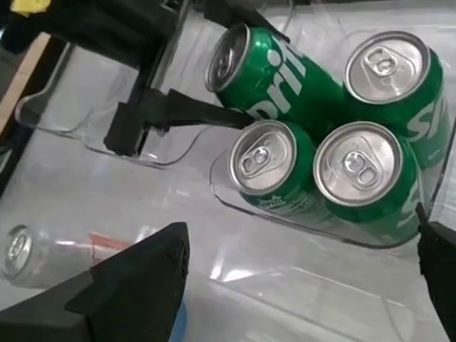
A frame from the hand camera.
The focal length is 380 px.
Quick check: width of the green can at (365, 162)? 6.9 cm
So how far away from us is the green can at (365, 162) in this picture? 22.1 cm
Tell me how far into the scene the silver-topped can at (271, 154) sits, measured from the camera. 25.5 cm
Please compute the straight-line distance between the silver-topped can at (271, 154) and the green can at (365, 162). 6.5 cm
